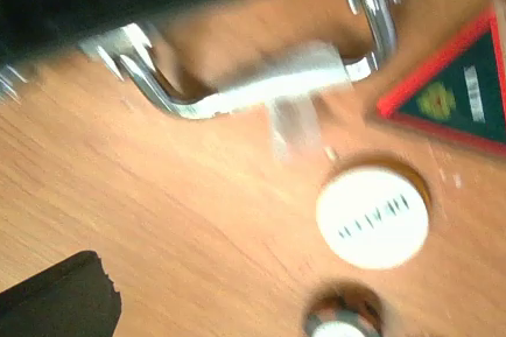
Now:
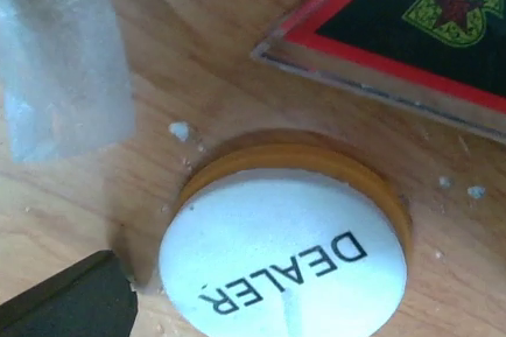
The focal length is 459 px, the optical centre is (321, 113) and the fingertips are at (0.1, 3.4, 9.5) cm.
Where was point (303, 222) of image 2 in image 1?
[381, 190]
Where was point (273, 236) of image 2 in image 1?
[367, 197]
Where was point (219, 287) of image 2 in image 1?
[343, 223]
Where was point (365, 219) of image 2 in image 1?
[408, 189]
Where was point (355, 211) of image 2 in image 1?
[403, 185]
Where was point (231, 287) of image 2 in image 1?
[348, 223]
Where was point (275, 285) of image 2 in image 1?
[369, 222]
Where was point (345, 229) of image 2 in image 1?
[399, 193]
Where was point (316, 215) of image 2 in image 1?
[386, 187]
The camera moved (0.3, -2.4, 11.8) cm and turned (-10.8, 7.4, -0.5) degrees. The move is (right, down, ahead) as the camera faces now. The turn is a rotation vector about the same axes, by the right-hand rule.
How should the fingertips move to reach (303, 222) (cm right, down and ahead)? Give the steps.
Match in image 1: (381, 190)
Lens distortion: small
Without the rotation = (381, 190) rotated by (10.8, -7.4, 0.5) degrees = (321, 103)
Parallax in y = 103 - 222 = -119 px
Pixels from centre = 103 - 113 = -10 px
Depth = (focal length × move down - pixels from centre × move ahead) / parallax = (459 × (-2.4) - (-10) × 11.8) / (-119) = (-1101.6 - (-118)) / (-119) = -983.6 / (-119) = 8.3 cm
Right of the camera = (x - centre x) × depth / focal length = (303 - 321) × 8.3 / 459 = -0.3 cm
Down from the camera = (y - centre y) × depth / focal length = (222 - 113) × 8.3 / 459 = 2.0 cm
From the fingertips = (right, down, depth) - fingertips = (-0.3, 2.0, 8.3) - (0.1, 3.4, 9.5) = (-0.4, -1.4, -1.2) cm
Is that point where the fingertips would close? no
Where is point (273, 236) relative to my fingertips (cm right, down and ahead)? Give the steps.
Match in image 1: (367, 197)
Lens distortion: small
Without the rotation = (367, 197) rotated by (10.8, -7.4, 0.5) degrees = (307, 109)
Parallax in y = 109 - 236 = -127 px
Pixels from centre = 109 - 113 = -4 px
Depth = (focal length × move down - pixels from centre × move ahead) / parallax = (459 × (-2.4) - (-4) × 11.8) / (-127) = (-1101.6 - (-47.2)) / (-127) = -1054.4 / (-127) = 8.3 cm
Right of the camera = (x - centre x) × depth / focal length = (273 - 321) × 8.3 / 459 = -0.9 cm
Down from the camera = (y - centre y) × depth / focal length = (236 - 113) × 8.3 / 459 = 2.2 cm
From the fingertips = (right, down, depth) - fingertips = (-0.9, 2.2, 8.3) - (0.1, 3.4, 9.5) = (-1.0, -1.2, -1.2) cm
Is that point where the fingertips would close? maybe
